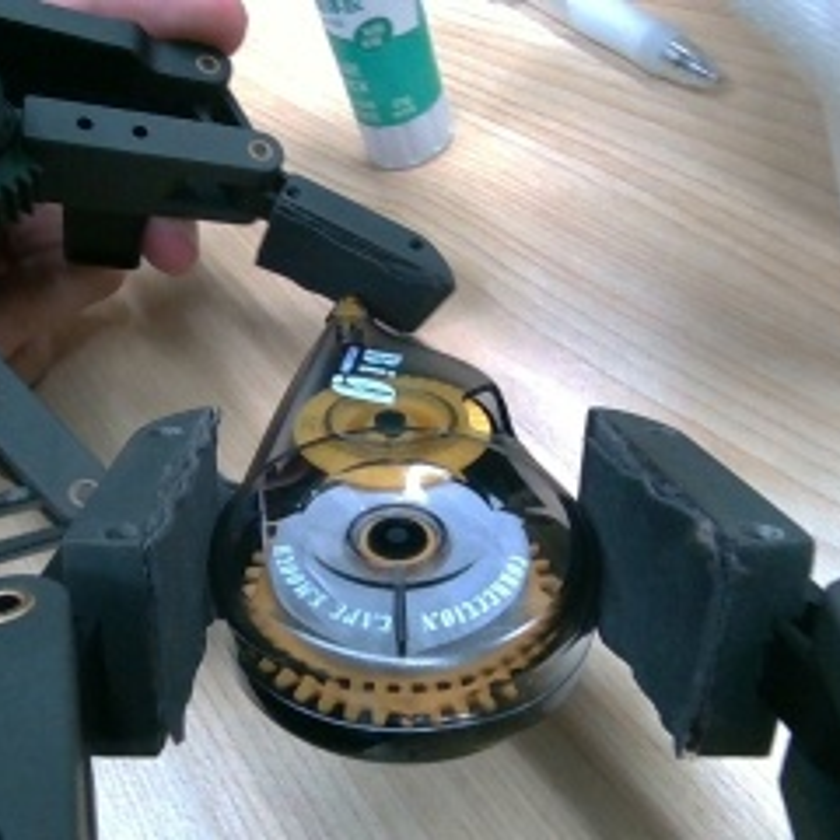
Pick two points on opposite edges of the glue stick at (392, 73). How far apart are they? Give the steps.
Real size: about 2.3 cm
Edges: (349, 88), (435, 60)
Size in the image = sqrt((435 - 349)^2 + (88 - 60)^2) = 90 px
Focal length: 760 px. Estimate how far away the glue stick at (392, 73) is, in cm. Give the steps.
Depth = focal length * real size / size in the image = 760 * 2.3 / 90 = 19.4 cm
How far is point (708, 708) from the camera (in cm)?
7.2
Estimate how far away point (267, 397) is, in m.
0.18
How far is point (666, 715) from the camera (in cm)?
7.7
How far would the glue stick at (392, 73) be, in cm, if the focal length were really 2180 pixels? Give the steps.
Depth = focal length * real size / size in the image = 2180 * 2.3 / 90 = 55.7 cm
